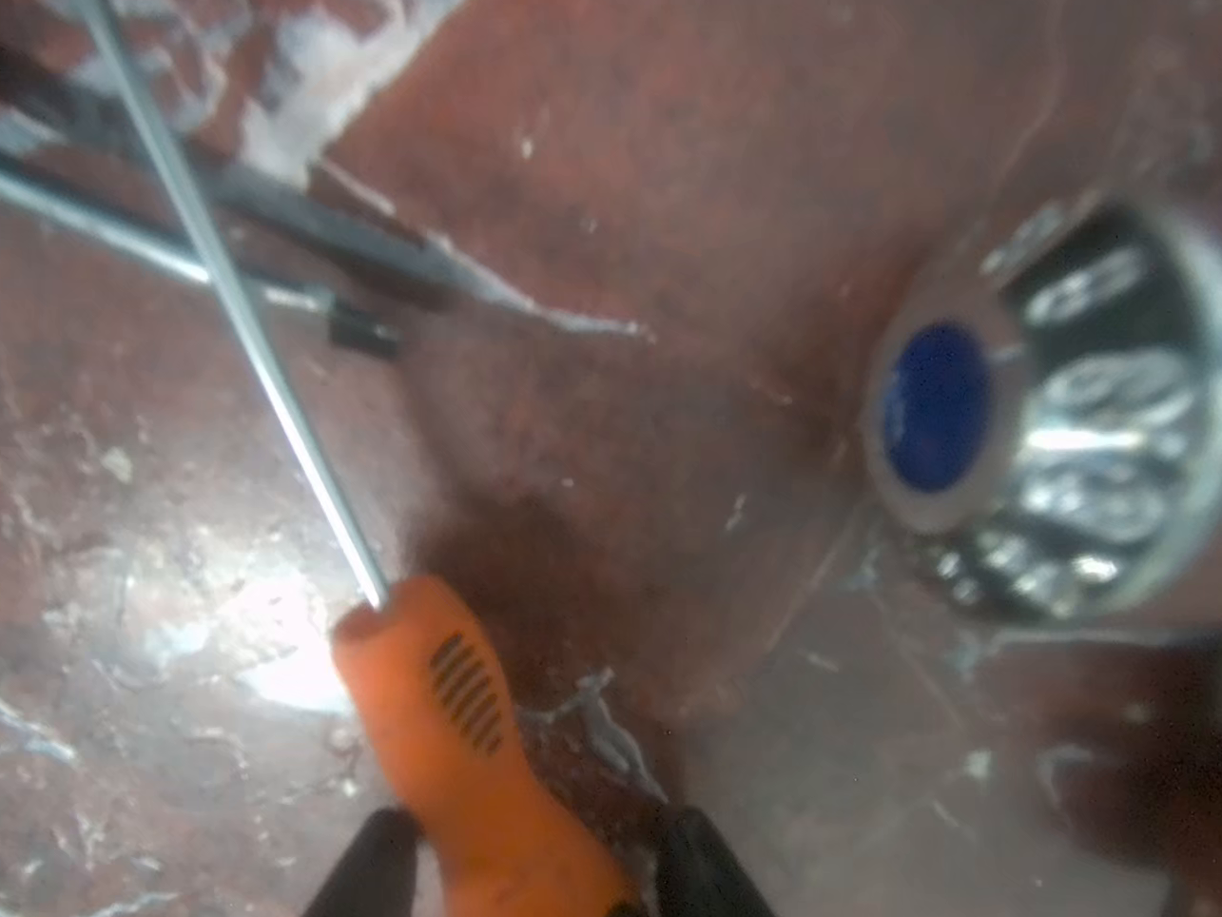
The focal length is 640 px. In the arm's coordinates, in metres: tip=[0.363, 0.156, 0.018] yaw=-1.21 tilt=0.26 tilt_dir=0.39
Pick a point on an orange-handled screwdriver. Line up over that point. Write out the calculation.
Orange-handled screwdriver: at (476, 734)
Where the gripper would land: (537, 842)
Gap right in the picture ≈ -0.009 m
Gap up in the picture ≈ 0.022 m
Picture right, in the arm's axes = (cos(yaw), sin(yaw)) = (cos(-1.21), sin(-1.21)) = (0.353, -0.936)
Picture up, in the arm's axes = (-sin(yaw), cos(yaw)) = (0.936, 0.353)
Move = gap right × picture right + gap up × picture up = -0.009 × (0.353, -0.936) + 0.022 × (0.936, 0.353) = (0.017, 0.016) m
New position = tip + move = (0.363, 0.156) + (0.017, 0.016) = (0.380, 0.172) m
Length of the move = √(0.017² + 0.016²) = 0.023 m
Lined up before the move (within 0.02 m)? 0.023 ≥ 0.02, so no
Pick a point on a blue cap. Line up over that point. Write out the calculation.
Blue cap: at (936, 409)
Where the gripper would land: (537, 842)
Gap right in the picture ≈ 0.037 m
Gap up in the picture ≈ 0.062 m
Picture right, in the arm's axes = (cos(yaw), sin(yaw)) = (cos(-1.21), sin(-1.21)) = (0.353, -0.936)
Picture up, in the arm's axes = (-sin(yaw), cos(yaw)) = (0.936, 0.353)
Move = gap right × picture right + gap up × picture up = 0.037 × (0.353, -0.936) + 0.062 × (0.936, 0.353) = (0.071, -0.013) m
New position = tip + move = (0.363, 0.156) + (0.071, -0.013) = (0.434, 0.143) m
Length of the move = √(0.071² + (-0.013)²) = 0.072 m
Lined up before the move (within 0.02 m)? 0.072 ≥ 0.02, so no
